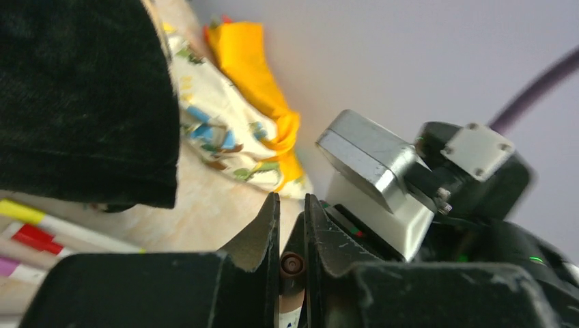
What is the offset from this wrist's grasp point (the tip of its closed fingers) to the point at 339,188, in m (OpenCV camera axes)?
(0.027, -0.005, 0.024)

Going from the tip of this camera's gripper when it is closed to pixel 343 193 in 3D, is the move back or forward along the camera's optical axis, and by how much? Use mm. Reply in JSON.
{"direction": "forward", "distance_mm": 22}

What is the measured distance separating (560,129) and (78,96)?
61.1 centimetres

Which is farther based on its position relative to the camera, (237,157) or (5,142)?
(237,157)

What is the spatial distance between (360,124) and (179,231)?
28.6cm

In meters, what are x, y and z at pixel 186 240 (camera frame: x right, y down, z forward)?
(-0.130, 0.091, 0.352)

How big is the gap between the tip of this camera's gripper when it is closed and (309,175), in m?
0.518

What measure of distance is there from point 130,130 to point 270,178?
0.284 metres

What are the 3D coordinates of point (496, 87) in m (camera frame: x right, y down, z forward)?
(0.336, -0.128, 0.485)

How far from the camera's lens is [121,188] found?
23.1 cm

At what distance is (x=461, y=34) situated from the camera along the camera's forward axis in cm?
49.3

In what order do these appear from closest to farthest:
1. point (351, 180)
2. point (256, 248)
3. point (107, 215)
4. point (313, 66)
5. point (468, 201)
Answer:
point (256, 248)
point (351, 180)
point (468, 201)
point (107, 215)
point (313, 66)

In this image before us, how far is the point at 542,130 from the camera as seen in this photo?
465 mm

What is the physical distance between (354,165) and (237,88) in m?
0.466

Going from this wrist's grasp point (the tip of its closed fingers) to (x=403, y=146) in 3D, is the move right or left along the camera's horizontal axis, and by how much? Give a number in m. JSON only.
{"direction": "right", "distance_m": 0.047}

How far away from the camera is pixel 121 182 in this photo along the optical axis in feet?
0.749

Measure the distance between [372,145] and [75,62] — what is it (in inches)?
6.68

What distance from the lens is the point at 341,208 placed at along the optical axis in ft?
0.582

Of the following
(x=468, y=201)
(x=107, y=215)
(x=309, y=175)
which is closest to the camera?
(x=468, y=201)

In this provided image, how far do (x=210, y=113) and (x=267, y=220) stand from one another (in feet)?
1.078

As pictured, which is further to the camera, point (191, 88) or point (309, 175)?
point (309, 175)

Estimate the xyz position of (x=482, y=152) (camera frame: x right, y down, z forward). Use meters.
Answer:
(0.100, -0.006, 0.155)

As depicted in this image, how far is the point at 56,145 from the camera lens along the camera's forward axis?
18.2 centimetres

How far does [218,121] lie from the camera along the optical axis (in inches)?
15.97

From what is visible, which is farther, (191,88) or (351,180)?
(191,88)

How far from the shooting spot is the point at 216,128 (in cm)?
40.4

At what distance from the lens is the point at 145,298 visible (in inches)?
1.23
